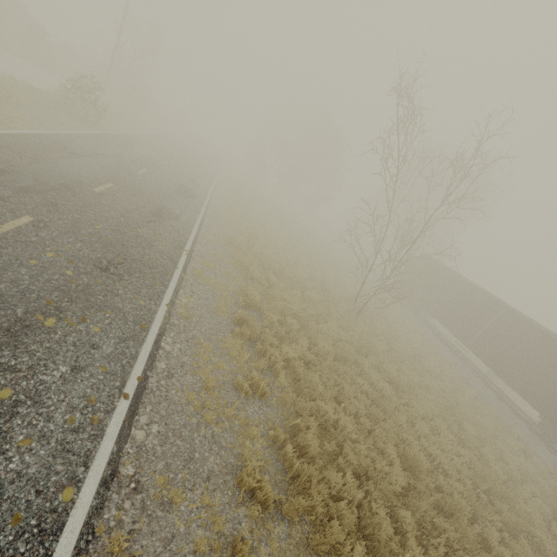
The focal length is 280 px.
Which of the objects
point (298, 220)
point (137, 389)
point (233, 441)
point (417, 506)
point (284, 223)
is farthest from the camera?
point (298, 220)

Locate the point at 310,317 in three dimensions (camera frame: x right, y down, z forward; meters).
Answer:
(1.35, 1.65, 11.87)

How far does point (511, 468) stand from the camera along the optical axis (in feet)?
37.1

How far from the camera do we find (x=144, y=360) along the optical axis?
17.8ft

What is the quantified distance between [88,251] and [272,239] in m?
13.6

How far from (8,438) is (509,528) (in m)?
11.8

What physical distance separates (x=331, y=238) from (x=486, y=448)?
3078cm

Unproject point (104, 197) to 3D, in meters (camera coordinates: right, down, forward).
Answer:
(-6.16, -2.84, 9.83)

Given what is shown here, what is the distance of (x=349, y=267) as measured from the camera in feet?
91.5

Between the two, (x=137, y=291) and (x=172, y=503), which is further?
(x=137, y=291)

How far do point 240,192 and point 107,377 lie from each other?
2410 centimetres

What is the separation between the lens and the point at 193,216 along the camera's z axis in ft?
46.1

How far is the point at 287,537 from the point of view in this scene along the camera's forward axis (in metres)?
4.43

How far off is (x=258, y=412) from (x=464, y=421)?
1069 centimetres

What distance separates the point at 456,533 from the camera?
6.22m

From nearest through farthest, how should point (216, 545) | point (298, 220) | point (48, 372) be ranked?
point (216, 545), point (48, 372), point (298, 220)

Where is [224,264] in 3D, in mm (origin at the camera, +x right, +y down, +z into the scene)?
(-2273, -610, 11828)

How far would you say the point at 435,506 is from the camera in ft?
22.9

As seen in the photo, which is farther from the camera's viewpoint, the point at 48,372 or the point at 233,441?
the point at 233,441

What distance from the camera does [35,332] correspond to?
4.56 m

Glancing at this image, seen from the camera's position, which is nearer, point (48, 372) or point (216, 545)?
point (216, 545)

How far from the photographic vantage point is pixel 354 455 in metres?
6.54
